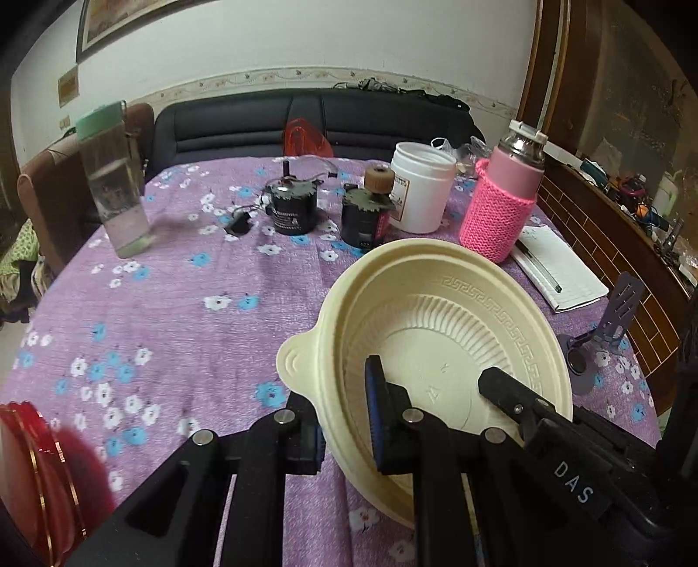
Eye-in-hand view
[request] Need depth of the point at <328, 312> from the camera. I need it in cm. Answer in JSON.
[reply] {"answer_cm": 9.8}
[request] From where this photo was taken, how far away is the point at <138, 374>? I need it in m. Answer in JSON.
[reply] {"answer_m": 0.177}
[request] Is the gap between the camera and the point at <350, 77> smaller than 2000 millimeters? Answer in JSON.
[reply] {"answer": true}
